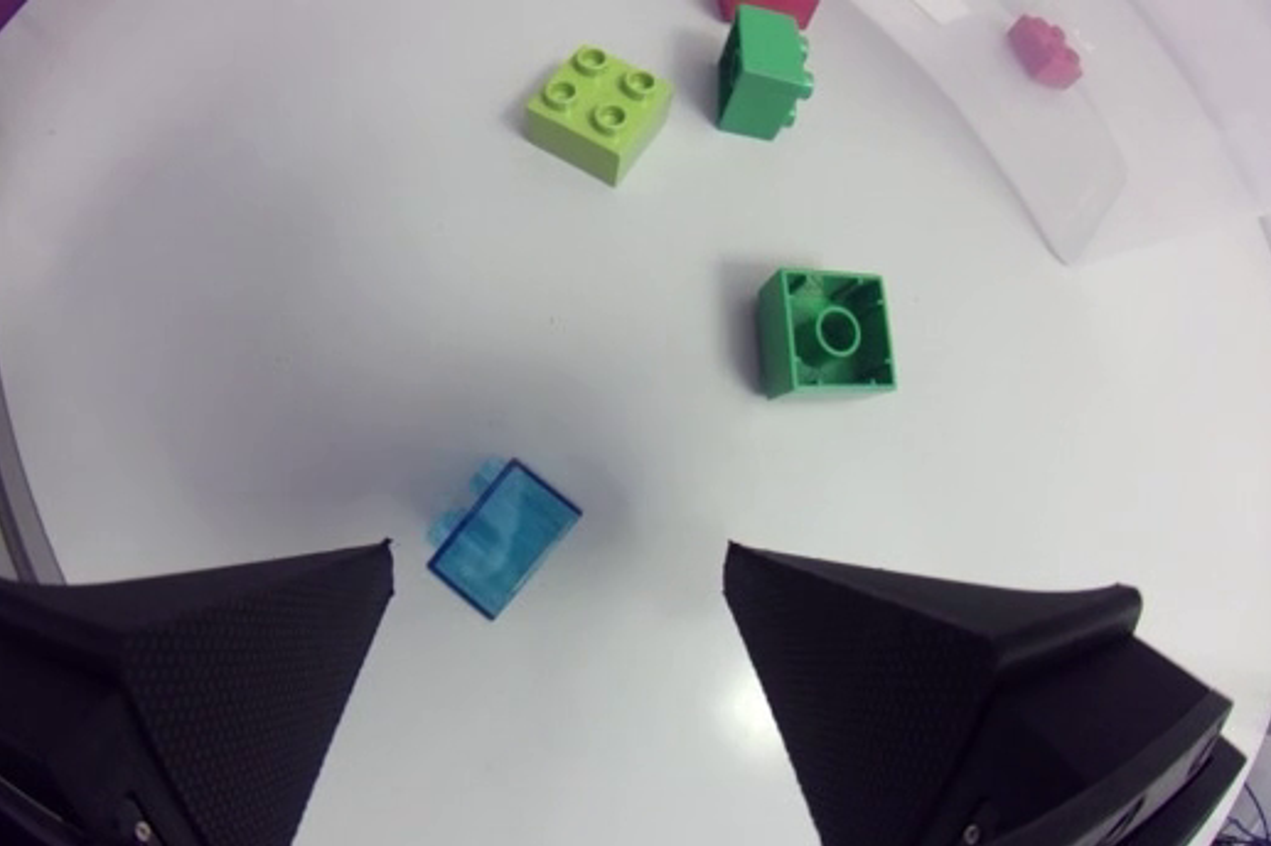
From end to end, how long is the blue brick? I'd guess 3.1cm.
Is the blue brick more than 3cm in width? No
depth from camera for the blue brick Looks like 11.7cm.
